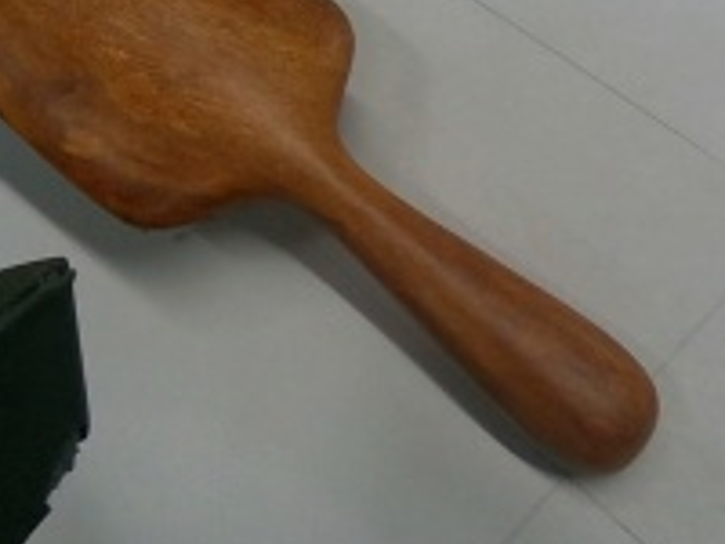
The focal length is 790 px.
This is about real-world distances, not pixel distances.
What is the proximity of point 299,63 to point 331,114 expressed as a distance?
1.5 cm

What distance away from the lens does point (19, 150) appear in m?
0.246

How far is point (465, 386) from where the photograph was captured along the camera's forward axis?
0.647ft

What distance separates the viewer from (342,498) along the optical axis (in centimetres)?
19.1

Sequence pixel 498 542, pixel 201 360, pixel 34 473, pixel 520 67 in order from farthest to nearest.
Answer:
pixel 520 67 > pixel 201 360 > pixel 498 542 > pixel 34 473

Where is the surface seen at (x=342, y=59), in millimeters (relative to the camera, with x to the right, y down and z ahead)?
(-5, -55, 203)

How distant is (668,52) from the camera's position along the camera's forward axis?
22.6 centimetres

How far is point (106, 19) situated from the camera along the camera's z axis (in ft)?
0.657

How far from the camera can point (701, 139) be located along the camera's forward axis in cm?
21.4

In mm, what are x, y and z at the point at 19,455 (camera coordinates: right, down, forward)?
(-33, 18, 79)

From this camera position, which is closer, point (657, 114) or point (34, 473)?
point (34, 473)

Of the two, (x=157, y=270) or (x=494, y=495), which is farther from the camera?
(x=157, y=270)

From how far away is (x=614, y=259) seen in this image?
0.204 m

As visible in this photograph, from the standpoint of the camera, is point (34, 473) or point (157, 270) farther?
point (157, 270)

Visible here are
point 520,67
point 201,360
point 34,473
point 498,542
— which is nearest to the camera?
point 34,473

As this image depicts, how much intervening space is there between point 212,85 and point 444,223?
71 millimetres

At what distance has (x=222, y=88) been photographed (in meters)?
0.194

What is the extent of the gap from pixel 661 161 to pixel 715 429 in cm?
7.4

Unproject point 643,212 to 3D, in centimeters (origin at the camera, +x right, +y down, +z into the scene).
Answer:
(7.6, -1.6, 20.8)

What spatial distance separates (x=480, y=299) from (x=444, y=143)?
0.202 ft

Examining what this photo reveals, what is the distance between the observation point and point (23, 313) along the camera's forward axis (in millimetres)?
80

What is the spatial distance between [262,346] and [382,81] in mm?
88

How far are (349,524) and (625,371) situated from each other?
0.074 meters
